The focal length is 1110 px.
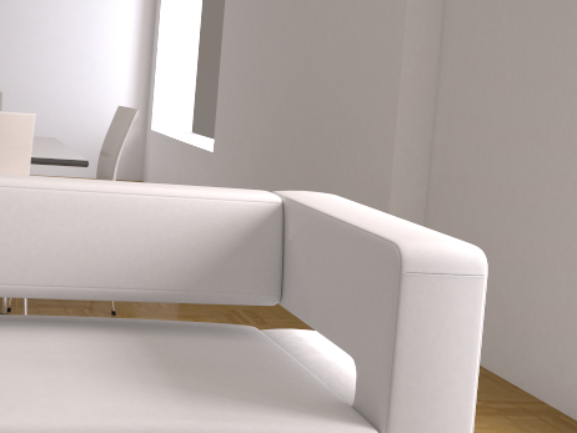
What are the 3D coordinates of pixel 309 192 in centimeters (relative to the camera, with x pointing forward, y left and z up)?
(278, -5, 6)

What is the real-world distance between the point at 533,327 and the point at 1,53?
7019 millimetres

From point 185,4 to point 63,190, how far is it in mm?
8149

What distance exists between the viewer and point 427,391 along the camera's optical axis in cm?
211

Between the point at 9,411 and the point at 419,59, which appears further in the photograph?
the point at 419,59

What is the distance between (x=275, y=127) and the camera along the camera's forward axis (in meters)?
6.92

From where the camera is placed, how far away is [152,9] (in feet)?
34.5

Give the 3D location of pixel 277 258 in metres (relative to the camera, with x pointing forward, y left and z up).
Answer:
(2.65, 0.03, -0.10)

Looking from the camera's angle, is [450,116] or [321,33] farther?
[321,33]

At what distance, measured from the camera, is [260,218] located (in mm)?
2642

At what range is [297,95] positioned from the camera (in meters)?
6.54

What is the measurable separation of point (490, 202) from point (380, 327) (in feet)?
8.98

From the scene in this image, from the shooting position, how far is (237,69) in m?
7.76

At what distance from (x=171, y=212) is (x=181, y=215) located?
2cm

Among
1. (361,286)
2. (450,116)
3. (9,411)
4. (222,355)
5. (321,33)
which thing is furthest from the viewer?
(321,33)

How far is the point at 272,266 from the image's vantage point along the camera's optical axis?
2.65 meters

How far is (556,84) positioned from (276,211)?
6.63 ft

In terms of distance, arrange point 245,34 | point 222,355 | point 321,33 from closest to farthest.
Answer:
point 222,355, point 321,33, point 245,34

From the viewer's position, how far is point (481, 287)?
6.97ft

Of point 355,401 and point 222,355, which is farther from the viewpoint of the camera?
point 222,355

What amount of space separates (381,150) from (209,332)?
285 cm

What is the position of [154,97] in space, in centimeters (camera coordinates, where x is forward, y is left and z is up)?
(1043, 127, 112)

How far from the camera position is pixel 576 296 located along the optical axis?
13.7 feet
